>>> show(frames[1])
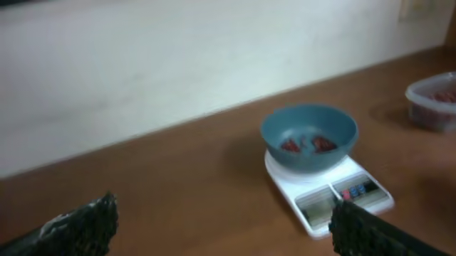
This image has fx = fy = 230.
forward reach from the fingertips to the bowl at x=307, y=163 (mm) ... 241
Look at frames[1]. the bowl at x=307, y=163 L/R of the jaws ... right
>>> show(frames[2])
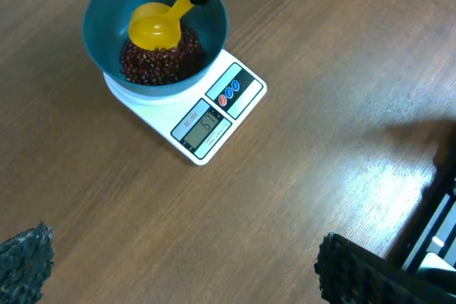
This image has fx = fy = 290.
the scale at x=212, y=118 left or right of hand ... right
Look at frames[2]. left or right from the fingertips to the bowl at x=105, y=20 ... left
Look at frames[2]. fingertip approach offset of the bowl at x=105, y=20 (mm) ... 330
